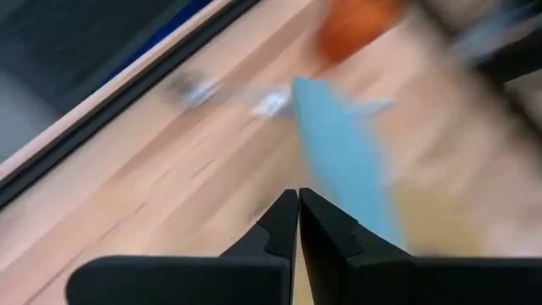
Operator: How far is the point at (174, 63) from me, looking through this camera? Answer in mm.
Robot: 376
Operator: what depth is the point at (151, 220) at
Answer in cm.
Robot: 35.5
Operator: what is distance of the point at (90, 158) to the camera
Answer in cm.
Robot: 34.8
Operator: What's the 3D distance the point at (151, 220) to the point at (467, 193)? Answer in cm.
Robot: 51.5
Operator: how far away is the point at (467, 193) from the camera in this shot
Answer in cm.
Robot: 47.8
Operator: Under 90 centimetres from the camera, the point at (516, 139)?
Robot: Yes.
